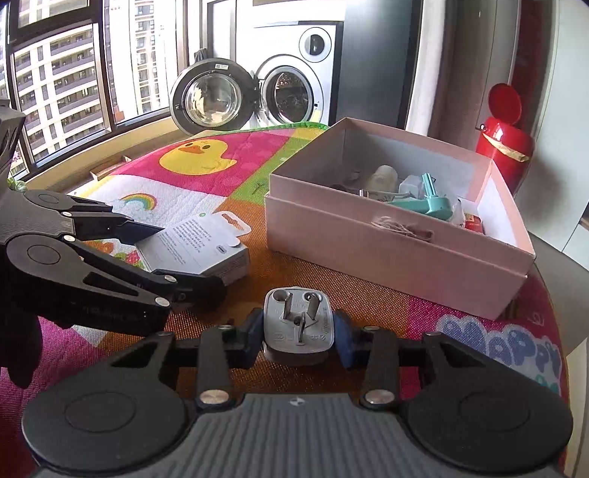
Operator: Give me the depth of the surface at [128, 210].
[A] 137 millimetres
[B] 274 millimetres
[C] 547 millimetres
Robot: B
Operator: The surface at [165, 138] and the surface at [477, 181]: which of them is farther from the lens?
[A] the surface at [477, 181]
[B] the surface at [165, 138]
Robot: B
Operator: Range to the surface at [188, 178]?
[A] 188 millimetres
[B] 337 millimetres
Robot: B
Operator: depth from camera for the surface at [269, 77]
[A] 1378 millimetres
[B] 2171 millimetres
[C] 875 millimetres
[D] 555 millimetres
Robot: A
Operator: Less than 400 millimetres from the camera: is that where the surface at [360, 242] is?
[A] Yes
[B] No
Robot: A
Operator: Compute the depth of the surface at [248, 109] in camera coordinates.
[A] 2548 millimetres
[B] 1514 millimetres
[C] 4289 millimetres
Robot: B
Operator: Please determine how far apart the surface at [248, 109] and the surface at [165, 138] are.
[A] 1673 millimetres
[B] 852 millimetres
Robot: B
